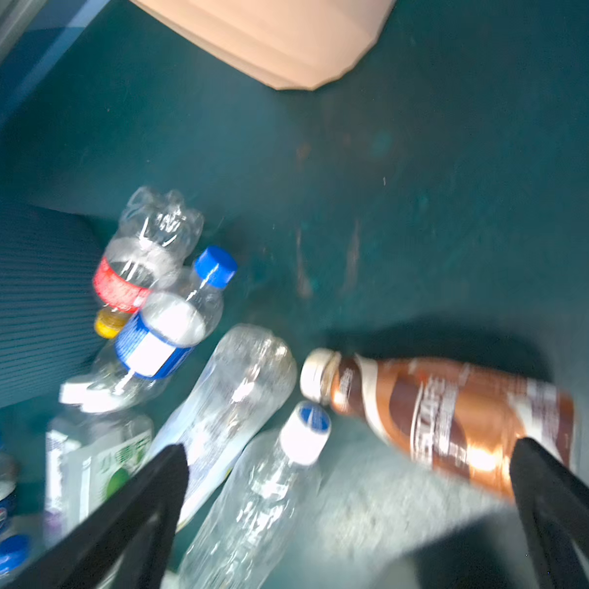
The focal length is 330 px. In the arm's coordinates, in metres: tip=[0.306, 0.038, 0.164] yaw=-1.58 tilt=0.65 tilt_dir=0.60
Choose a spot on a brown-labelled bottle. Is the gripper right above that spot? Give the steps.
Brown-labelled bottle: at (450, 413)
Spot straight below the gripper: (411, 367)
Error right in the picture ≈ 0.024 m
Error up in the picture ≈ -0.017 m
Picture right, in the arm's axes = (cos(yaw), sin(yaw)) = (cos(-1.58), sin(-1.58)) = (-0.009, -1.000)
Picture up, in the arm's axes = (-sin(yaw), cos(yaw)) = (1.000, -0.009)
Move = error right × picture right + error up × picture up = 0.024 × (-0.009, -1.000) + (-0.017) × (1.000, -0.009) = (-0.017, -0.024) m
Target = tip + move = (0.306, 0.038) + (-0.017, -0.024) = (0.289, 0.014) m
Distance to move = √((-0.017)² + (-0.024)²) = 0.029 m
Lined up (within 0.02 m)? 0.029 ≥ 0.02, so no
